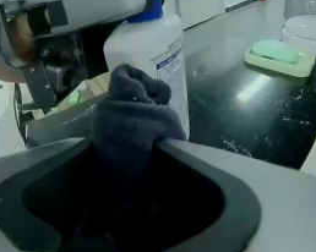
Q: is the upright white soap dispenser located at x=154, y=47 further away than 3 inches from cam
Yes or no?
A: yes
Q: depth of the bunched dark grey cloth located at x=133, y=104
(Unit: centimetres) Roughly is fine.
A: ~10 centimetres
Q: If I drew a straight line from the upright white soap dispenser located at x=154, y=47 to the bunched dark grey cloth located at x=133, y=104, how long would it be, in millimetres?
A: ~45 millimetres
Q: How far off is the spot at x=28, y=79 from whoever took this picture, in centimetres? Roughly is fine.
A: ~15 centimetres
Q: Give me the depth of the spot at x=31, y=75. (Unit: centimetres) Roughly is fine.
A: ~15 centimetres
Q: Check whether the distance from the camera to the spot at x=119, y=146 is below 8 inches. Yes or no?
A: yes
